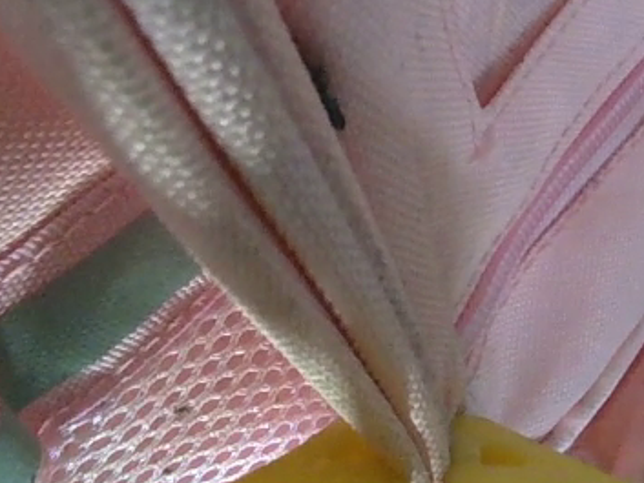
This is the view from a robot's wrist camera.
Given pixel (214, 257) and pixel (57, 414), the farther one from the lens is pixel (57, 414).
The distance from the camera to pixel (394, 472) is 7.6 cm.
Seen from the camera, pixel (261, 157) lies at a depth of 6.6 cm.
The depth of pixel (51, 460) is 10.1 cm.
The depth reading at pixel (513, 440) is 8.4 cm.
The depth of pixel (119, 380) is 10.3 cm.
